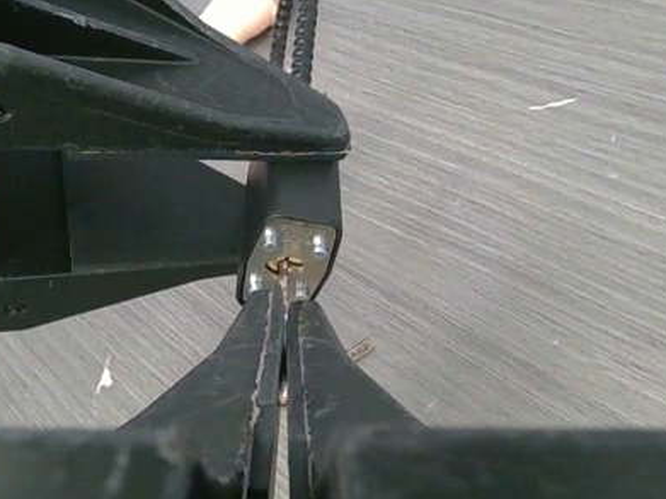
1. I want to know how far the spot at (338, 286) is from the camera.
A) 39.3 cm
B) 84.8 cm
A
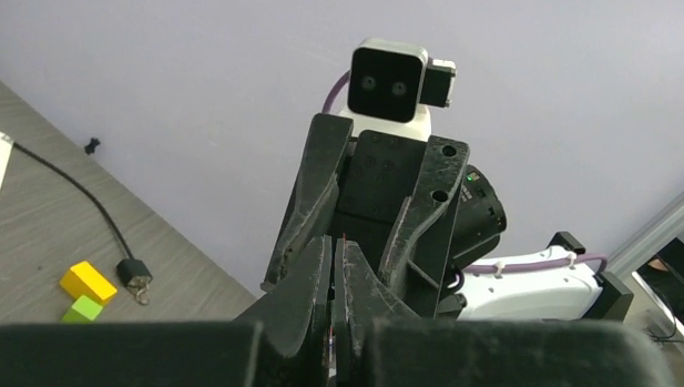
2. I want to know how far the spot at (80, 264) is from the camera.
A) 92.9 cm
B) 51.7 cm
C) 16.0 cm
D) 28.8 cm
B
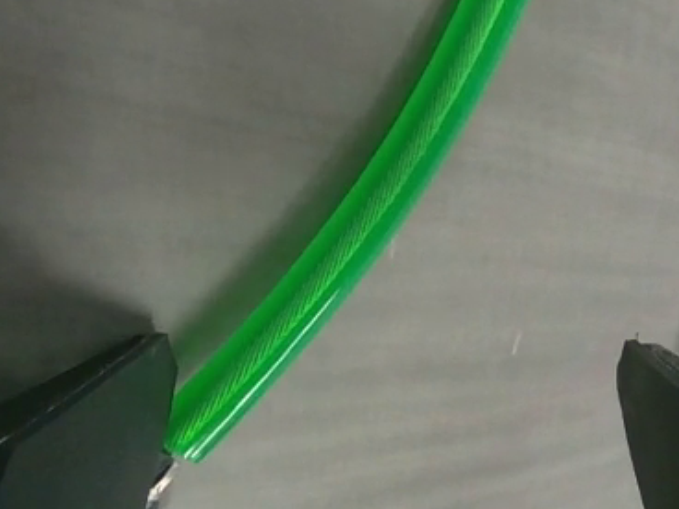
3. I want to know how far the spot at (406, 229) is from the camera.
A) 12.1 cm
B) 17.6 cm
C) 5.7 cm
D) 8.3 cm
B
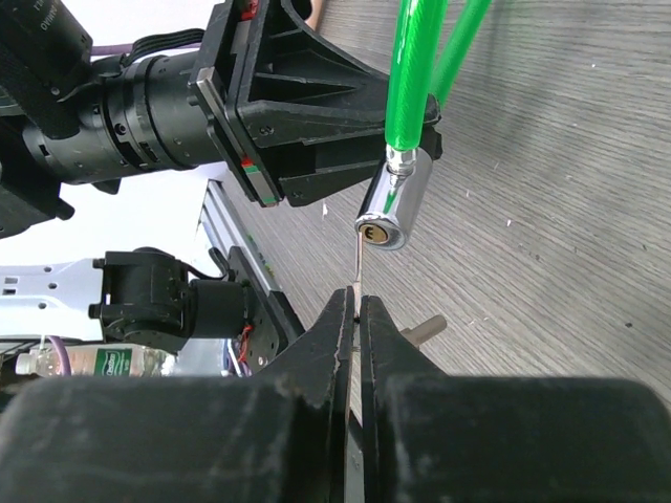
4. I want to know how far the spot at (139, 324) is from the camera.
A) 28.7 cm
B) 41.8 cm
B
